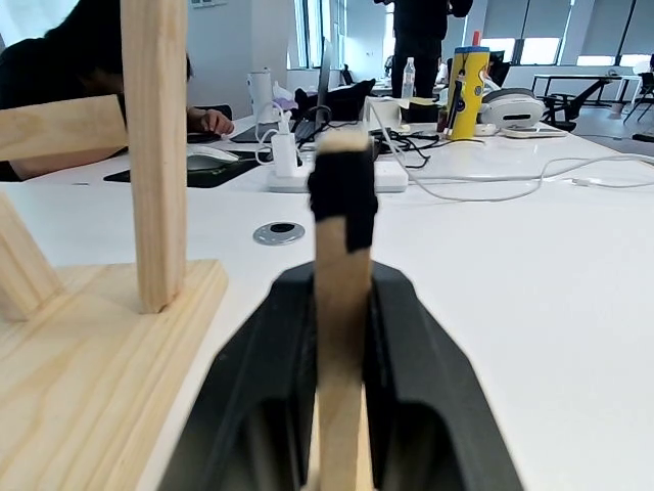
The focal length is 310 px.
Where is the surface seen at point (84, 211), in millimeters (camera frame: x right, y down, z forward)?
(-348, -67, 433)

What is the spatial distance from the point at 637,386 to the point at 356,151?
8.18 inches

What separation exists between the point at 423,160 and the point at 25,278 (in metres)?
0.62

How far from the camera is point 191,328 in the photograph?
0.629ft

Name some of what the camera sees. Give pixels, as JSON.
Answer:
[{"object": "short crossbar stub", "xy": [342, 205]}]

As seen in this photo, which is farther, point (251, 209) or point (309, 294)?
point (251, 209)

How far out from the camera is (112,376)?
15.5 cm

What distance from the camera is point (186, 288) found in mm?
219

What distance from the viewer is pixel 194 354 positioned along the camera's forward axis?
0.19m

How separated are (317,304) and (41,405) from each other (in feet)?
0.52

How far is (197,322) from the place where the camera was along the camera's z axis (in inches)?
7.88

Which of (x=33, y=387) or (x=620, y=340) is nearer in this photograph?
(x=33, y=387)

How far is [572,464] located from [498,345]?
0.233 feet

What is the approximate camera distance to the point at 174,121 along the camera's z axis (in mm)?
167

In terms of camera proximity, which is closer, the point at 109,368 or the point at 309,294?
the point at 309,294

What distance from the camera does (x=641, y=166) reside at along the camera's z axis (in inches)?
20.60

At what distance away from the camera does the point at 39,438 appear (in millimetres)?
128

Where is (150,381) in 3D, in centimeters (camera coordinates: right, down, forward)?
(-9.1, 6.0, 15.4)
